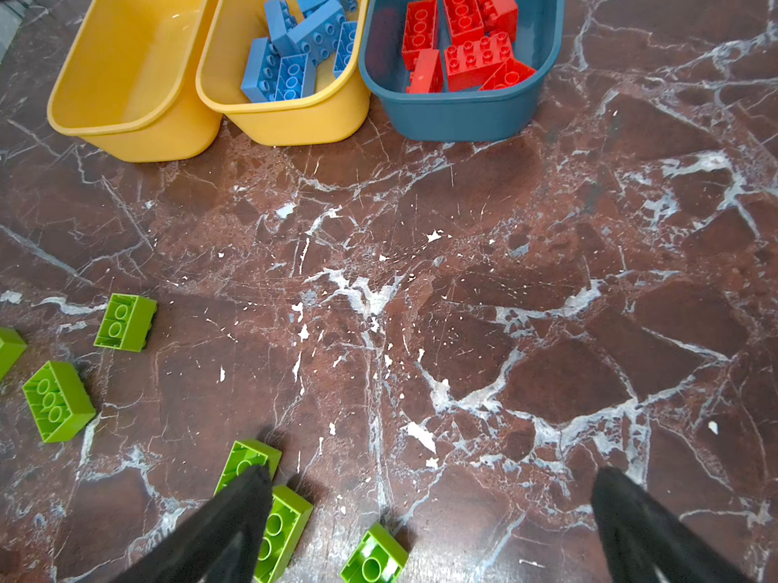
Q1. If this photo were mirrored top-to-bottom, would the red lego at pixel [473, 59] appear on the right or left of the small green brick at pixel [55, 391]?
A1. right

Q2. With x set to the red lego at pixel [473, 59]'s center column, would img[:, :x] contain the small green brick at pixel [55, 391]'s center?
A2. yes

